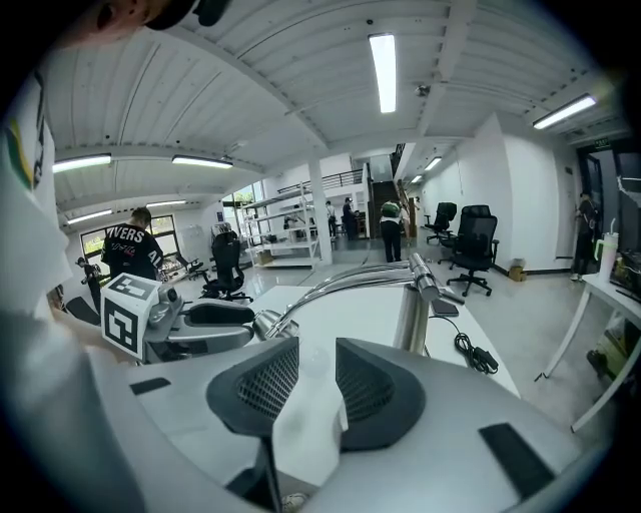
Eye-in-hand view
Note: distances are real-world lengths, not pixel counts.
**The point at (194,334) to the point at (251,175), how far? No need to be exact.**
They're about 16 feet apart.

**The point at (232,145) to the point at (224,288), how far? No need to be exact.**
They're about 9 feet apart.

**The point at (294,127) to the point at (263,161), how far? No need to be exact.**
They're about 5 feet apart.

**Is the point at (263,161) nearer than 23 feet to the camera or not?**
yes

